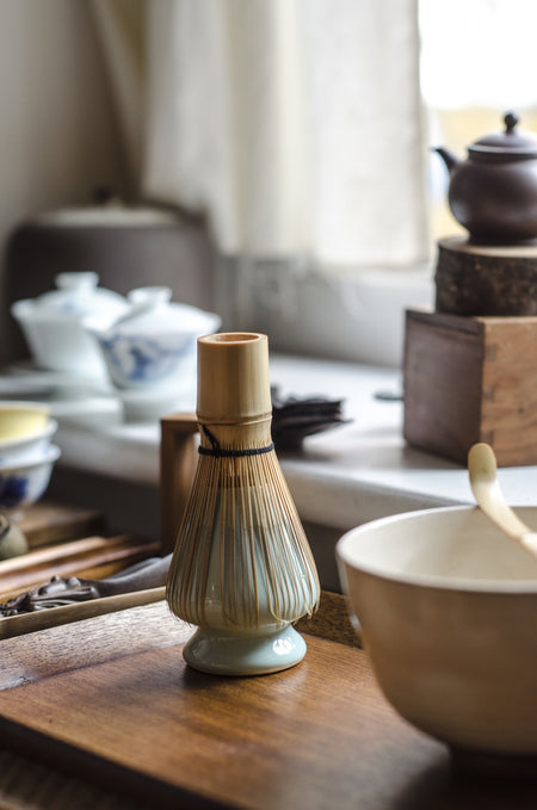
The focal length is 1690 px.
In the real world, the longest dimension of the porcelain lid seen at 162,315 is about 6.9 centimeters.
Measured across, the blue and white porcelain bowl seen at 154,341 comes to 8.3 centimeters.
